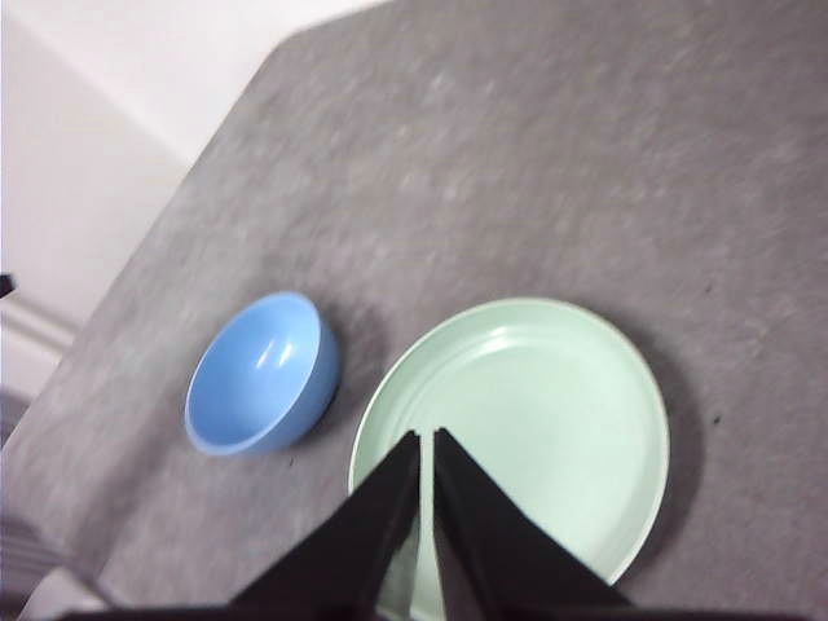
### The blue bowl located at (263, 382) should sit in the middle of the final image. Trimming is not allowed, only adding canvas: which side, right or left?
a. right b. left
b

### To slide the blue bowl located at (263, 382) to the nearest side edge of the photo, which way should it move, right or left?
a. right b. left
b

